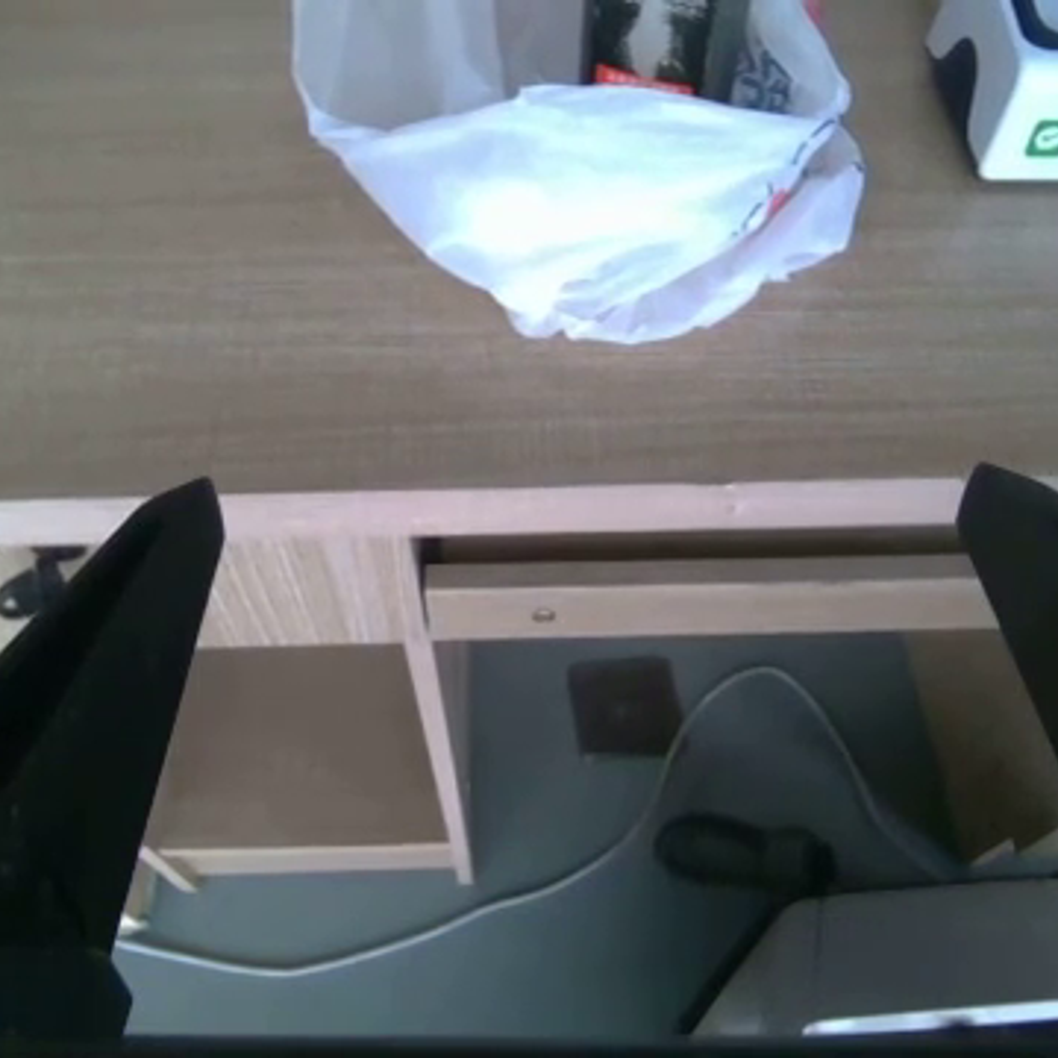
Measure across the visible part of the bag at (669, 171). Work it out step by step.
True span ≈ 20.1 cm
Endpoints: (351, 171), (862, 171)
Span in pixels = 862 − 351 = 511 px
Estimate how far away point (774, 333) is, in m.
0.38
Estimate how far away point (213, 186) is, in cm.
42.8
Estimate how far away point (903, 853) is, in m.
0.92
